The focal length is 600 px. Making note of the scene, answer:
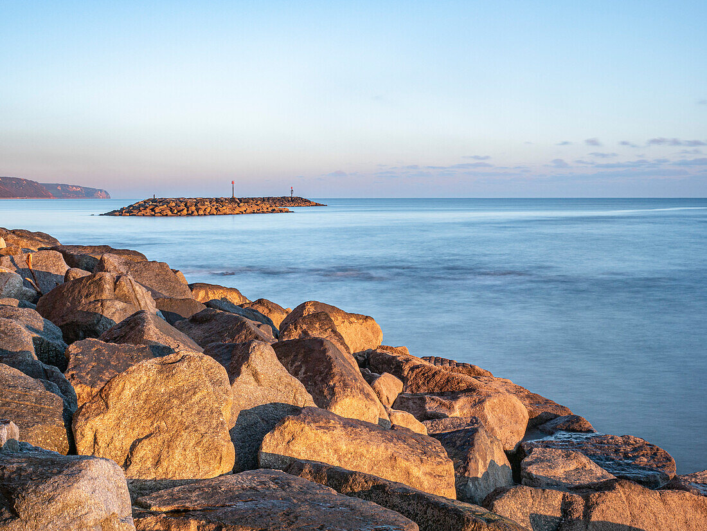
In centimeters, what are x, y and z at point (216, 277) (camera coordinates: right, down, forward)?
(-440, 39, 1917)

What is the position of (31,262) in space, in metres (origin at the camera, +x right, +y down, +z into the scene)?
(-4.46, -0.04, 8.24)

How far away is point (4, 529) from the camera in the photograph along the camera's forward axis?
6.41ft

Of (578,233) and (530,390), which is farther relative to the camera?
(578,233)

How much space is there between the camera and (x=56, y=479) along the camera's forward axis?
6.65 feet

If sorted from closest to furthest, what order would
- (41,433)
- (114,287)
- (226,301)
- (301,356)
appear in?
(41,433) < (301,356) < (114,287) < (226,301)

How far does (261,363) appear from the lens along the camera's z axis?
12.9 ft

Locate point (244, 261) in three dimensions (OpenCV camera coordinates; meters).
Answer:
(-4.29, -0.15, 23.42)

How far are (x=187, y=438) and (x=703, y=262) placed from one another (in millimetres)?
24507

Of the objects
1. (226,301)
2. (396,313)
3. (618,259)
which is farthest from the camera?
(618,259)

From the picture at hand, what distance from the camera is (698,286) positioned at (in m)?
17.6

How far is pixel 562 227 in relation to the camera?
1809 inches

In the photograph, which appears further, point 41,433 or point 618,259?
point 618,259

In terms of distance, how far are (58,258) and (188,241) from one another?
2379 centimetres

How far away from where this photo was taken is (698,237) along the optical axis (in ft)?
113

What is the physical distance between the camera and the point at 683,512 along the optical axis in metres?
3.74

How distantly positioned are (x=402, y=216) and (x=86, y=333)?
212 feet

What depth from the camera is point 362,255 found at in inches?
1018

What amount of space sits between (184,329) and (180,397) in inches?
113

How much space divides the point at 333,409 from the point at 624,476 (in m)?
2.54

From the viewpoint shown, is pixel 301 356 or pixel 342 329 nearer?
pixel 301 356

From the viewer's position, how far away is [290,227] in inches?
1752

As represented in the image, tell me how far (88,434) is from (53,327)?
2370mm
